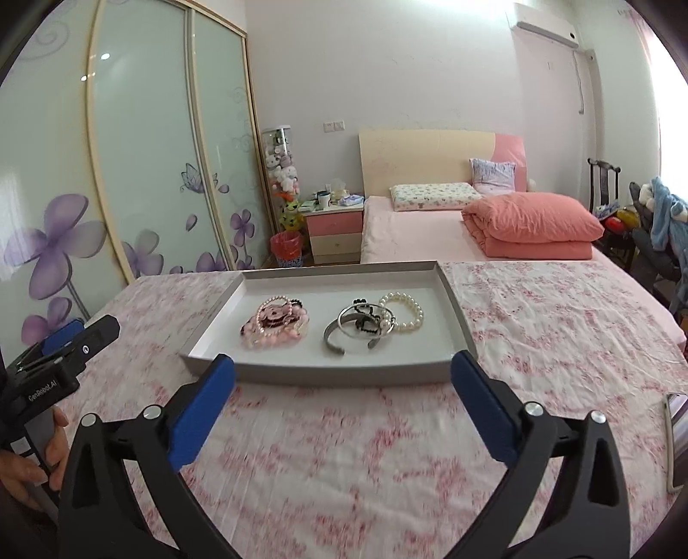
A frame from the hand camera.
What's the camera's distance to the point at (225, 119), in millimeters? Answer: 1540mm
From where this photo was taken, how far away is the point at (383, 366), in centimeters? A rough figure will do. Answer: 23cm
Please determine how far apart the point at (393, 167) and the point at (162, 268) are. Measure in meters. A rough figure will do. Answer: 1.83m
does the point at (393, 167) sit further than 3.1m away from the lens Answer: no
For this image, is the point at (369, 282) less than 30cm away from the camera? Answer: no
